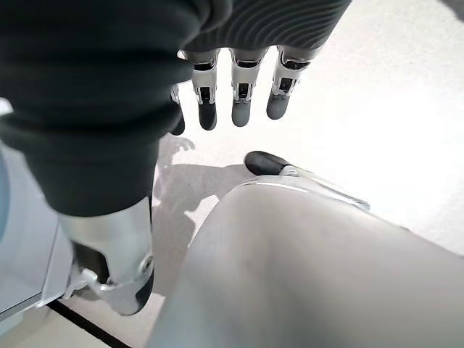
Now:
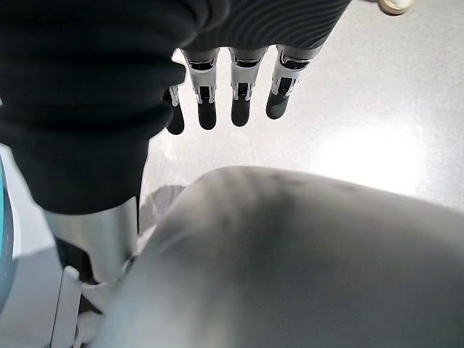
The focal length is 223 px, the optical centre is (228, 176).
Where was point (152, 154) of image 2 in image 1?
hidden
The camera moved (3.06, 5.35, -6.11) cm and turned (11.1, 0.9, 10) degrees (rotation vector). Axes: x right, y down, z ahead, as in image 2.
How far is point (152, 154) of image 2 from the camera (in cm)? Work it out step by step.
Match in image 1: hidden, so can't triangulate
Estimated depth ~ 84.3 cm
